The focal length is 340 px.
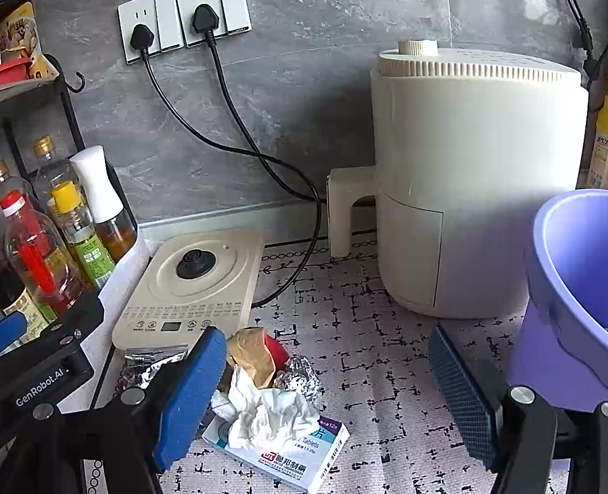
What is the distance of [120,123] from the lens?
42.2cm

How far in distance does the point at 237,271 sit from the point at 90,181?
0.797 feet

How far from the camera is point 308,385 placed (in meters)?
0.273

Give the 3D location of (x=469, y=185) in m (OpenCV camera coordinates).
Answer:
(0.128, -0.047, 0.237)

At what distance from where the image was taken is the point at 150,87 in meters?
0.396

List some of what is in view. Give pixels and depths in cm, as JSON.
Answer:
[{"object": "blue-and-white tablet box", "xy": [287, 453], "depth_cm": 22.7}]

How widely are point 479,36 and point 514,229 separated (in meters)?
0.298

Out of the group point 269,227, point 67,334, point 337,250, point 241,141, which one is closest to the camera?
point 67,334

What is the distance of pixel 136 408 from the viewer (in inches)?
2.82

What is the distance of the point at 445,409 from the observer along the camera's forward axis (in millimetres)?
256

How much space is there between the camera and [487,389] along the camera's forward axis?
7.4cm

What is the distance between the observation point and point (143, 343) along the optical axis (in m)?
0.339

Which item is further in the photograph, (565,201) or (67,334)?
(565,201)

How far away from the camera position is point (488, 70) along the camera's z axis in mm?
187

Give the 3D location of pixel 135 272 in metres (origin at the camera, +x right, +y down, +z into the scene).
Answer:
(-0.257, 0.040, 0.472)

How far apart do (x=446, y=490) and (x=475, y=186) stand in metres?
0.241

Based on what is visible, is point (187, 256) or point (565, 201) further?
point (187, 256)

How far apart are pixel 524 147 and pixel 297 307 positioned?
11.46 inches
